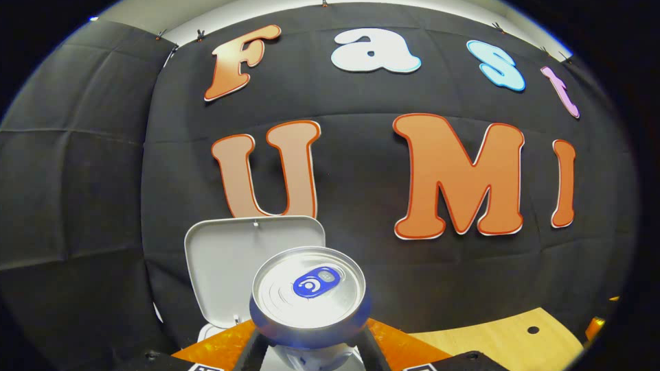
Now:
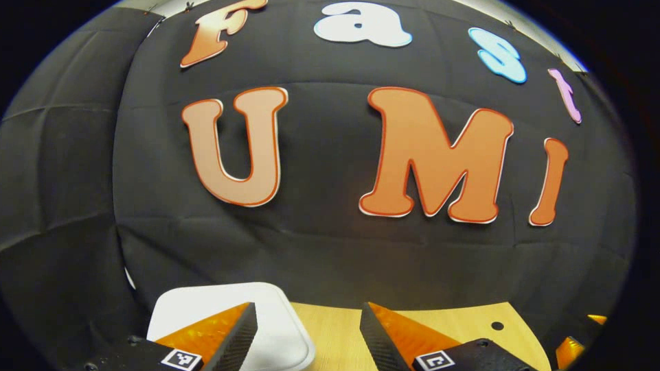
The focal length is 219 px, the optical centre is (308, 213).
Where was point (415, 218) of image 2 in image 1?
[448, 237]
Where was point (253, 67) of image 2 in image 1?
[279, 102]
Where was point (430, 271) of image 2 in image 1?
[466, 288]
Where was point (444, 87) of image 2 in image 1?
[457, 107]
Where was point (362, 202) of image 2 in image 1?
[398, 228]
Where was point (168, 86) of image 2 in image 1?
[193, 120]
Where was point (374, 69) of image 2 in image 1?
[393, 96]
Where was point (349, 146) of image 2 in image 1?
[380, 174]
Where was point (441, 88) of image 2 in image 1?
[454, 108]
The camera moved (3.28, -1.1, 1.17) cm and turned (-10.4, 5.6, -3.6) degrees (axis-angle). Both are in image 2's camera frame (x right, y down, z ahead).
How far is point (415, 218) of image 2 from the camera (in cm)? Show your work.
Same point in image 1: (448, 237)
Lens distortion: too large to triangulate
Estimated depth ≈ 43.6 cm
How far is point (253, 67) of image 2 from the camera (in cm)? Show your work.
Same point in image 1: (279, 102)
Lens distortion: too large to triangulate
Estimated depth ≈ 36.8 cm
